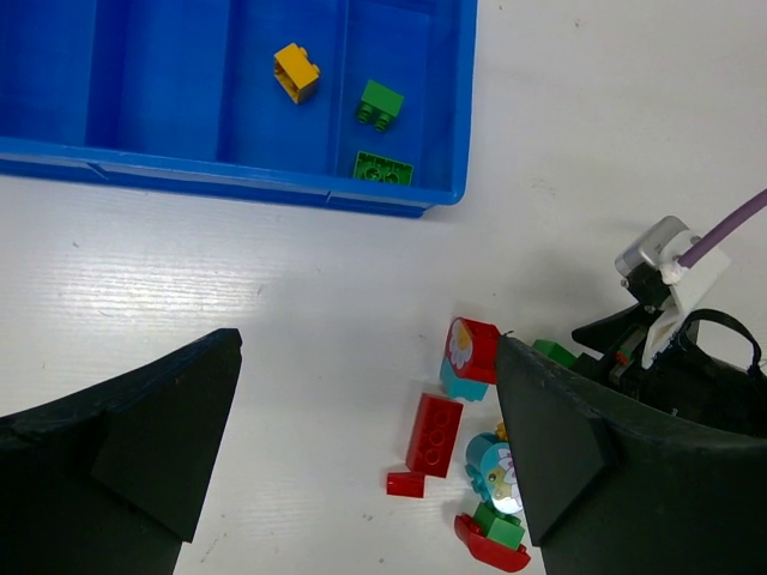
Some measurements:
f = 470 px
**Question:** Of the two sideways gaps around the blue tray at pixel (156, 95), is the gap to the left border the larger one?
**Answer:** No.

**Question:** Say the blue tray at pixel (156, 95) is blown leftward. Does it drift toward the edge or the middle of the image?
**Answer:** The edge.

